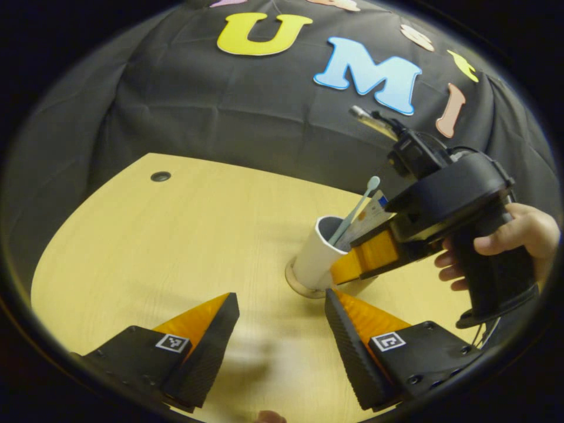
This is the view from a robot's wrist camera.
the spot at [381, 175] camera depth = 0.732 m.
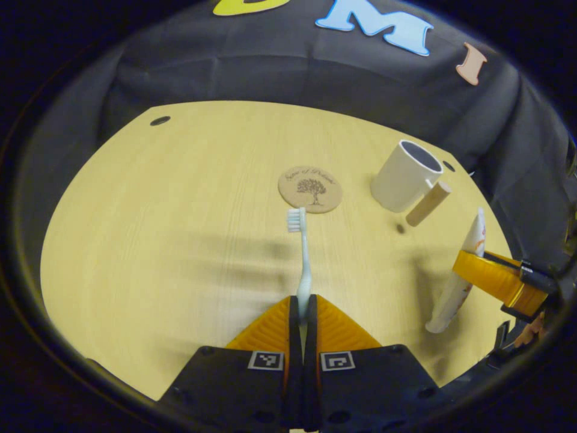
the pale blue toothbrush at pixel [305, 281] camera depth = 0.146 m.
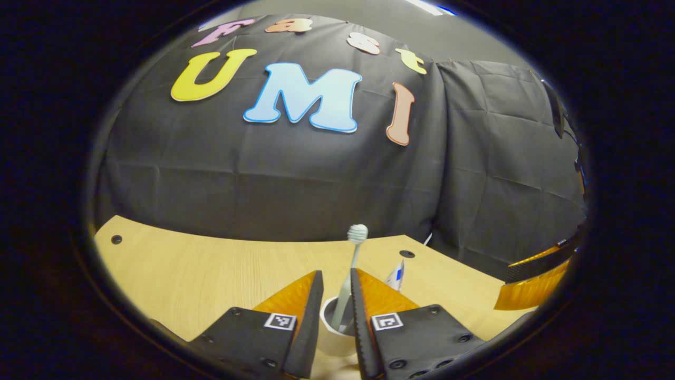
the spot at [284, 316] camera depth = 0.065 m.
